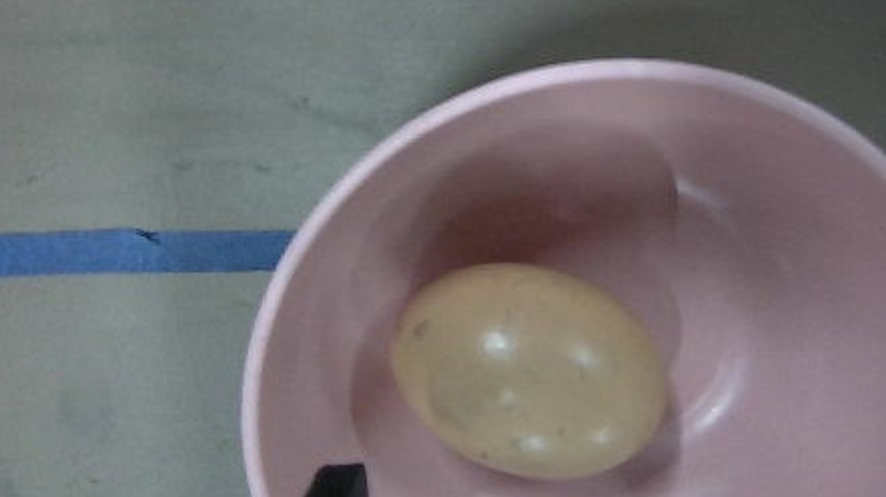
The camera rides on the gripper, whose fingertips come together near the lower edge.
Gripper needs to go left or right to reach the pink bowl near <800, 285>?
right
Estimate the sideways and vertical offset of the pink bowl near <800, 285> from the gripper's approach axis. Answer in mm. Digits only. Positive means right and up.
(37, 23)
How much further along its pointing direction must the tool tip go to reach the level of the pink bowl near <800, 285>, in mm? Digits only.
44
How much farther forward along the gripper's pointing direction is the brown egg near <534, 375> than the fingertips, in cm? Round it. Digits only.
3
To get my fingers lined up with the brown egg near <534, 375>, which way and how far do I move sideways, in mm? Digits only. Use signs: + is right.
-20
